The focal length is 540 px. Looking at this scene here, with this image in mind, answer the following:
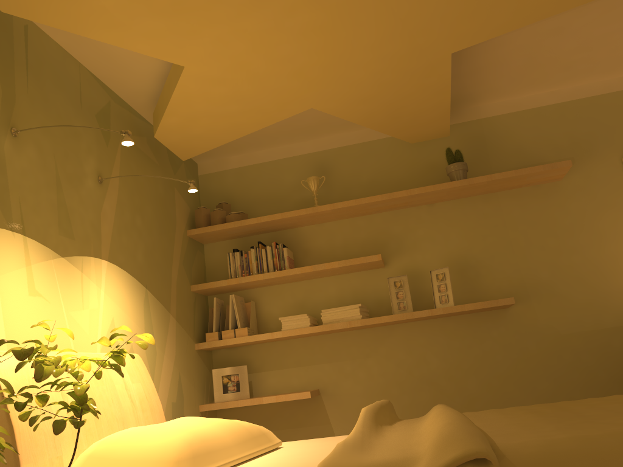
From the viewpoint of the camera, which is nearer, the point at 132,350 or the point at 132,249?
the point at 132,350

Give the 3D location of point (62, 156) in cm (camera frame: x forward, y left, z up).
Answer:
(253, 117, 36)

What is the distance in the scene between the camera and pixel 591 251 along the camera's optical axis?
3.55 m

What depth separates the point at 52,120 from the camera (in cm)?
250

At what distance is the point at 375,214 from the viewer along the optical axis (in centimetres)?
390

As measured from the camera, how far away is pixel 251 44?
8.07 ft

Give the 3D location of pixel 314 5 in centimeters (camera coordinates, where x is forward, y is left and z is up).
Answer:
(225, -1, 95)

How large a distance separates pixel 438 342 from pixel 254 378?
4.28 feet

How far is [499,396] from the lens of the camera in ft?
11.4

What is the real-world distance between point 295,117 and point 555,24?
1.68 meters

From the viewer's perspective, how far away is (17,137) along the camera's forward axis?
2.25 meters

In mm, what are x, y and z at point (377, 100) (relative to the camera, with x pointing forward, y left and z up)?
(3121, -382, 773)

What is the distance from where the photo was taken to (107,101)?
3.05m

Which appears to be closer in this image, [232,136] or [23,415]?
[23,415]

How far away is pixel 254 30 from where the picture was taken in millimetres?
2360

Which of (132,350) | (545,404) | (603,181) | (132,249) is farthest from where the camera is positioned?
(603,181)

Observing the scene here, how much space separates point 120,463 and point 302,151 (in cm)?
278

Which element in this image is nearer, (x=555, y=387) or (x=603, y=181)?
(x=555, y=387)

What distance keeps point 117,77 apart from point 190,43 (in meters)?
0.82

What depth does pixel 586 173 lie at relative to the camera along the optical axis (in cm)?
367

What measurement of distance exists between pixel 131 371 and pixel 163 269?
89 cm

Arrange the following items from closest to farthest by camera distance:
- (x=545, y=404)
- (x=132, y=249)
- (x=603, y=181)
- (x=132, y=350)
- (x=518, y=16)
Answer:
(x=545, y=404), (x=518, y=16), (x=132, y=350), (x=132, y=249), (x=603, y=181)

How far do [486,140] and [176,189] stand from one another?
7.31 ft
